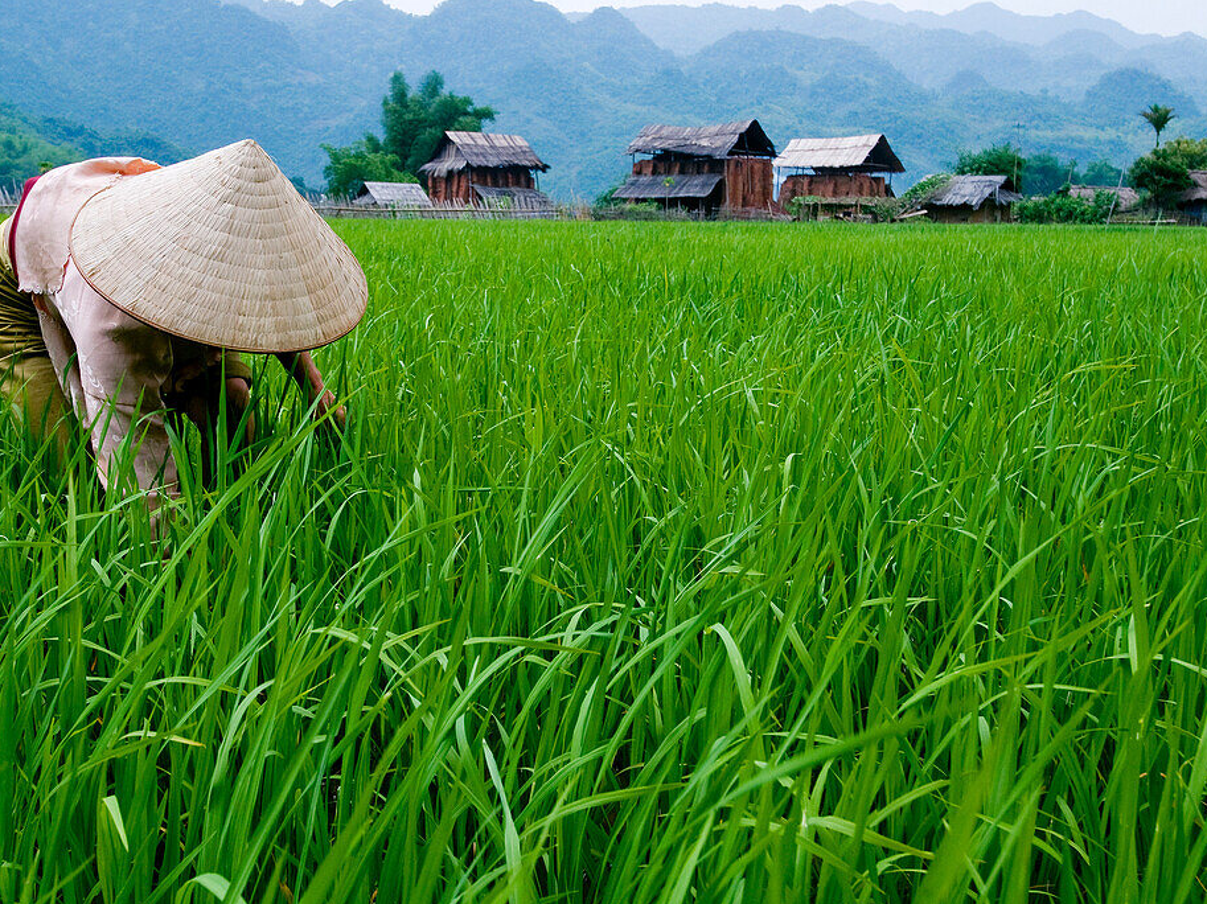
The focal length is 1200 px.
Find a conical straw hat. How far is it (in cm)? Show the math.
Pixel: (221, 255)
Edges: (79, 214), (364, 295)
Apparent size = sqrt((364 - 79)^2 + (295 - 214)^2) = 296 px
True size: about 40.7 cm
Depth = focal length * true size / apparent size = 1200 * 40.7 / 296 = 165.0 cm
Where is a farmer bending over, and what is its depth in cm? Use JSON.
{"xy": [159, 299], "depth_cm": 161.1}
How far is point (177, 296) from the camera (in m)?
1.615
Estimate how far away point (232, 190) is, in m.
1.655
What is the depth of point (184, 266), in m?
1.620
